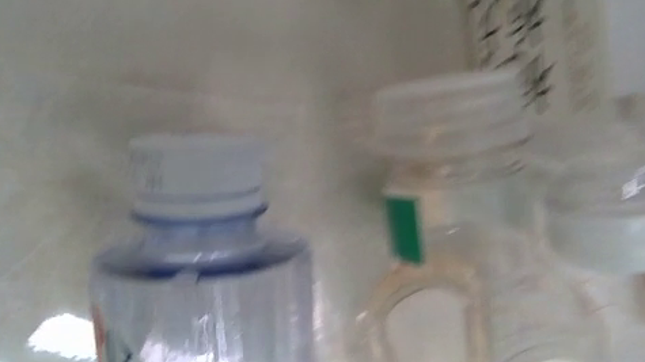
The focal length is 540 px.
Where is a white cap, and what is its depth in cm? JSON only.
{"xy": [618, 220], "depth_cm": 14.2}
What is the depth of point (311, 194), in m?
0.169
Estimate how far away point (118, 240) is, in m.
0.156
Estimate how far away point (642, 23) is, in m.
0.127
